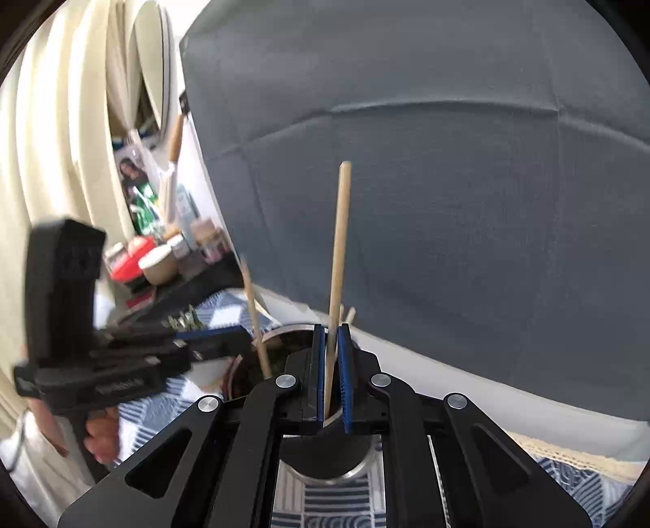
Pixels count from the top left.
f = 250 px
### Checking: how far is the cup at [325, 475] from my camera right now, in centimeters? Round it. Spell it out.
Twenty centimetres

### Please report the distance between the lens and the red container at [134, 252]. In centimeters, please. Round it. Spell it out.
Fifty-two centimetres

### When you look at this picture and think about how far things are from the camera, which would you say is nearer, the spot at [504, 380] or the spot at [150, 277]?
The spot at [504, 380]

